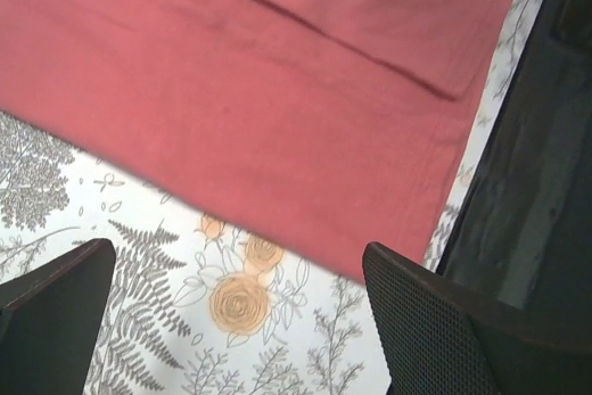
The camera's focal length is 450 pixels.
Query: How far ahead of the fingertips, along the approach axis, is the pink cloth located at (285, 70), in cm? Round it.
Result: Around 20 centimeters forward.
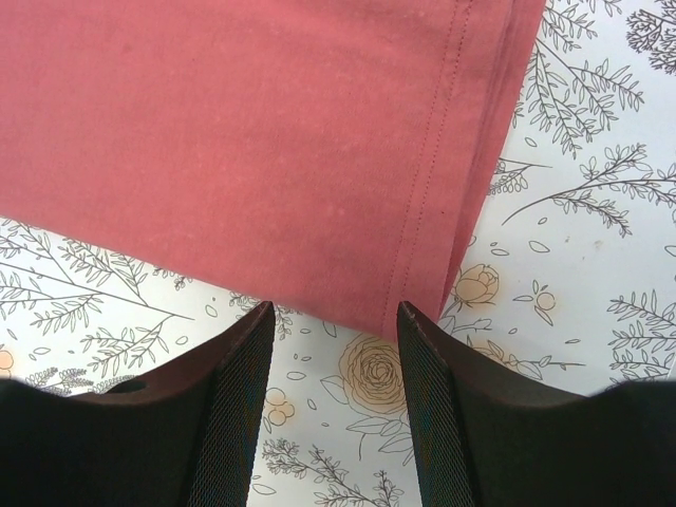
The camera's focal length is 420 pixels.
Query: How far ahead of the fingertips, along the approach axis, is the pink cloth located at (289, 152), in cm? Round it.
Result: Around 7 centimeters forward.
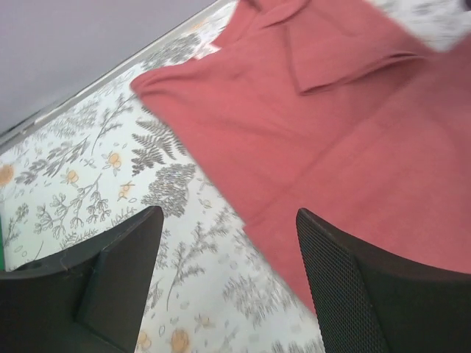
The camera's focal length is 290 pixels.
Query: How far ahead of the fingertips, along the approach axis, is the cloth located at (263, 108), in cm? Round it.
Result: Around 18 centimeters forward.
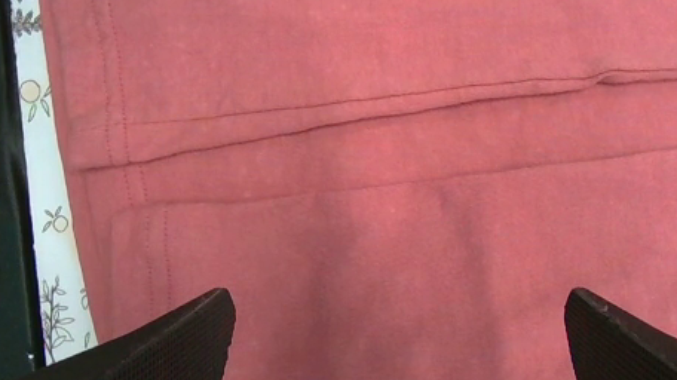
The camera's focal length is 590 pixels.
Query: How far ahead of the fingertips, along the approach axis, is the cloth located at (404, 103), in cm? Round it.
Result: Around 10 centimeters forward.
